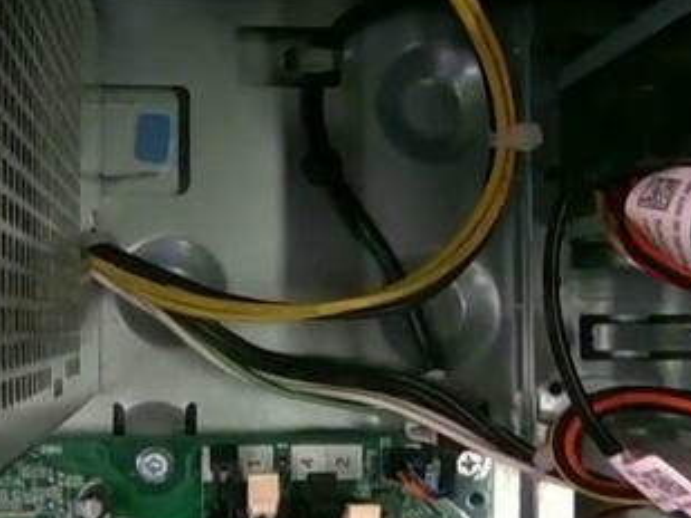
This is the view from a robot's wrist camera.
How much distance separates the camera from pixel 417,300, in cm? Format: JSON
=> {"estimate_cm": 18.5}
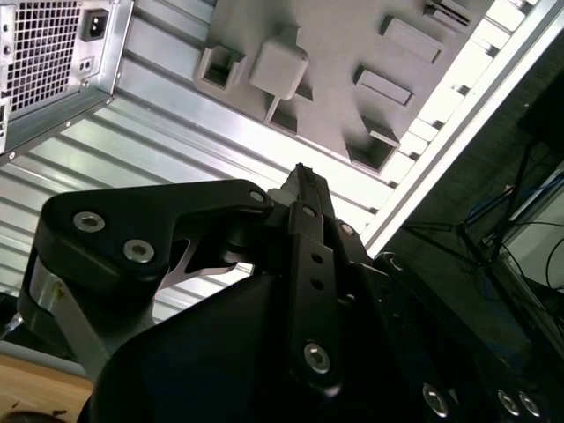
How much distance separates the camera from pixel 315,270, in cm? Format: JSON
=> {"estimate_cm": 8.8}
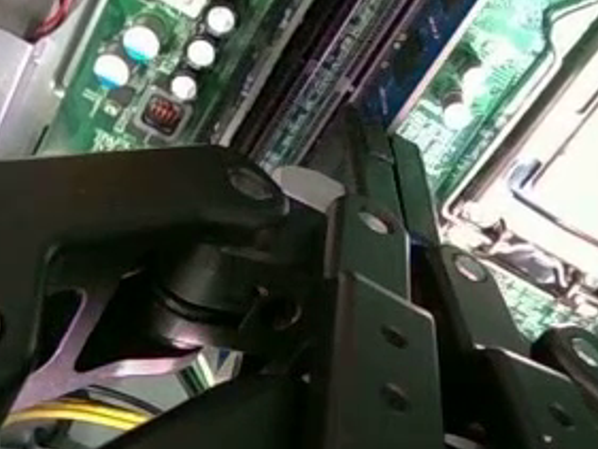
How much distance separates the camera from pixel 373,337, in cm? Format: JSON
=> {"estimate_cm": 9.2}
